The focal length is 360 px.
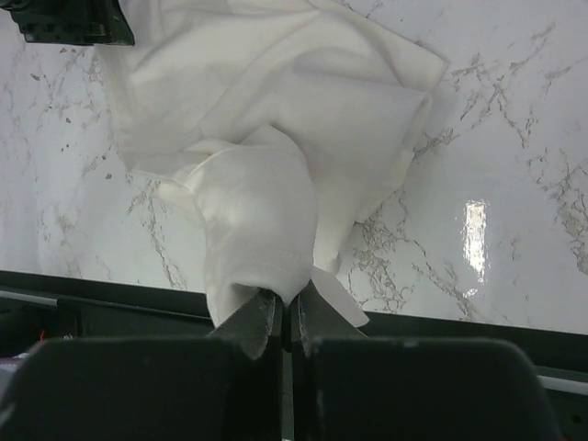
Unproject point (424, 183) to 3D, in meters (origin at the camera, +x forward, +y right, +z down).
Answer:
(0.315, 0.117, -0.034)

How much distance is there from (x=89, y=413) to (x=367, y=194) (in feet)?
0.907

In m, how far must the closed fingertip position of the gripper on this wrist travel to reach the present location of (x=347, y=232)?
0.171

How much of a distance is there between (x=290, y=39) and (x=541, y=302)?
12.15 inches

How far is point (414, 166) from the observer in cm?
31.7

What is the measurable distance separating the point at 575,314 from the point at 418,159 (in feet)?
0.571

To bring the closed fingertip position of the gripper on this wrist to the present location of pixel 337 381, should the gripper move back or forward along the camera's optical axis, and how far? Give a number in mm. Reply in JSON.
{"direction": "back", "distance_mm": 117}

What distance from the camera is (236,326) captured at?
0.084 metres

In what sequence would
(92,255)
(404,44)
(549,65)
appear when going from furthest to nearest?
(92,255) → (404,44) → (549,65)

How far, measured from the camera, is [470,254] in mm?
306

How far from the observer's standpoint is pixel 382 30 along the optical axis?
31.7cm

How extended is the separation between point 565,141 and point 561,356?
0.172 metres

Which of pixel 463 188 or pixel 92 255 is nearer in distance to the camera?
pixel 463 188

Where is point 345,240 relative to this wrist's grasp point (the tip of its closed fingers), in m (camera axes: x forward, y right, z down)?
(0.197, 0.053, -0.003)

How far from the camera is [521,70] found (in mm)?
281

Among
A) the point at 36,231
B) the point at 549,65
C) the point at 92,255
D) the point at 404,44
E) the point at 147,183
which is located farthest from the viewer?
the point at 36,231

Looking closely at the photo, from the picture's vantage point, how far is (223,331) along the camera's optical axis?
0.080 m

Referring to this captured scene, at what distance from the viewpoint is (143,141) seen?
0.429 metres

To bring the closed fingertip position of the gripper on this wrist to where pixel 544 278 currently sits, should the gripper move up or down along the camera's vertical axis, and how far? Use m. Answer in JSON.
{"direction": "down", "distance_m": 0.026}

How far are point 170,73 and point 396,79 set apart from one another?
0.832 feet

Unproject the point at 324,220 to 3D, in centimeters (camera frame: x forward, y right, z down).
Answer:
(31.3, 2.8, 0.0)

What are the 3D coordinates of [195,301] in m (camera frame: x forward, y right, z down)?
(0.425, -0.115, 0.095)

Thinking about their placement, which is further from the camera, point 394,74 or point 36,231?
point 36,231

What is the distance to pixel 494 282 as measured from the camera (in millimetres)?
300

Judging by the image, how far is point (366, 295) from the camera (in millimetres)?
343

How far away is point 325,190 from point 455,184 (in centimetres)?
11.1

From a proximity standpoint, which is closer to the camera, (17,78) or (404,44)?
(404,44)
